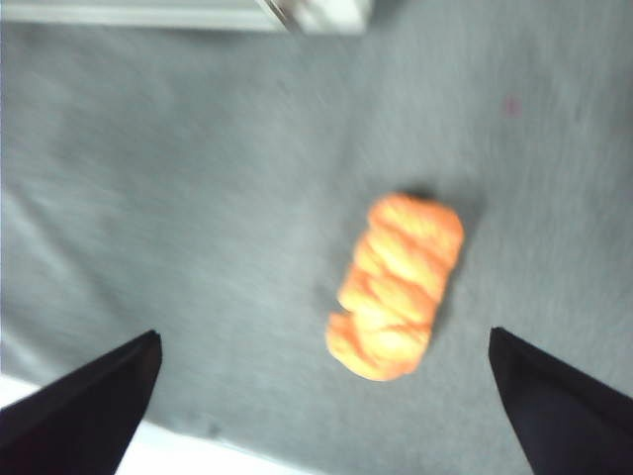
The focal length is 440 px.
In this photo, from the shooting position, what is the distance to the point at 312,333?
298 millimetres

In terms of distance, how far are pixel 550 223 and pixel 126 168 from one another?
0.307 meters

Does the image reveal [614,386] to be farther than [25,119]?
No

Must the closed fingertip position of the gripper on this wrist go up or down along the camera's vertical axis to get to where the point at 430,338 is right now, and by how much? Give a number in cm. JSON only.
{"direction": "down", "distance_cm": 3.4}

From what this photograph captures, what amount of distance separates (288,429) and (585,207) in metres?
0.230

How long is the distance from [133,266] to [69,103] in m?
0.155

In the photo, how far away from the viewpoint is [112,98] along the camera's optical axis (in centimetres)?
36.6

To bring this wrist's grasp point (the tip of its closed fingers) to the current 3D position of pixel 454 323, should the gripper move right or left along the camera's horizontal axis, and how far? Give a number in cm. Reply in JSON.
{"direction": "right", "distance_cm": 7.8}

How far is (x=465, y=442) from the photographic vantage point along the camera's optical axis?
0.265 meters

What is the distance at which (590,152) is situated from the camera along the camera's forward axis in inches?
10.19

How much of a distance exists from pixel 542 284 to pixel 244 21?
0.253 meters

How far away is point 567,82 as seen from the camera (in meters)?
0.266

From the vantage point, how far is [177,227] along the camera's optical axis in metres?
0.336

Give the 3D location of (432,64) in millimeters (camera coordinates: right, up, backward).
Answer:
(70, 111, -291)

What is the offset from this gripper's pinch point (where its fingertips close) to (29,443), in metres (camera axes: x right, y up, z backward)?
(-0.051, -0.006, 0.048)

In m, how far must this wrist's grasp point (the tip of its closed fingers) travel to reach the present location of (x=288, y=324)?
0.185

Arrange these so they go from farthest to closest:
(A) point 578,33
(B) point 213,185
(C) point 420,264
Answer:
(B) point 213,185, (A) point 578,33, (C) point 420,264

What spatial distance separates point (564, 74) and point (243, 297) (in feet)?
0.815

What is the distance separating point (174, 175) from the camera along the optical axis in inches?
13.44

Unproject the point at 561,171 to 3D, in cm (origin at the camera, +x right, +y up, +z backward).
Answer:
(13.9, 3.8, -26.2)

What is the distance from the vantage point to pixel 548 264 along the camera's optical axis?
26.0 centimetres

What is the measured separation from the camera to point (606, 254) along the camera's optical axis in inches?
9.92

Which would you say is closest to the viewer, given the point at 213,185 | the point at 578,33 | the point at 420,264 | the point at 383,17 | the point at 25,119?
the point at 420,264

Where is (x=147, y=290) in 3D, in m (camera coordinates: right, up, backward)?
(-0.134, -0.041, -0.339)

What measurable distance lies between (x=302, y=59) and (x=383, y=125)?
7.9 cm

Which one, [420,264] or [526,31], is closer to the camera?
[420,264]

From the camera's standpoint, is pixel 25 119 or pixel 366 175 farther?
pixel 25 119
